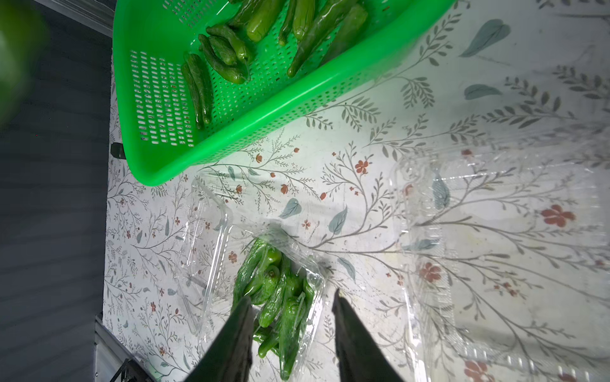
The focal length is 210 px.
> Is the container near x=219, y=234 located up or down from the green basket near x=157, y=27, as seen in the picture?
Down.
> If the robot picked up the container near x=219, y=234, which way would it have to carry it in the image to reach the small green pepper near x=229, y=73, down or up?
Up.
> Say right or left: where is the container near x=219, y=234 relative to the gripper jaws in the photo?
Left.
> Answer right or left: which side of the gripper is the green basket near x=157, y=27 on in the image?
Left.
> Quick one: left or right to line the gripper up with the small green pepper near x=229, y=73?
Left.
> Is 40 centimetres forward too far, in the sense that the gripper's fingertips would go past the container near x=219, y=234?
Yes.
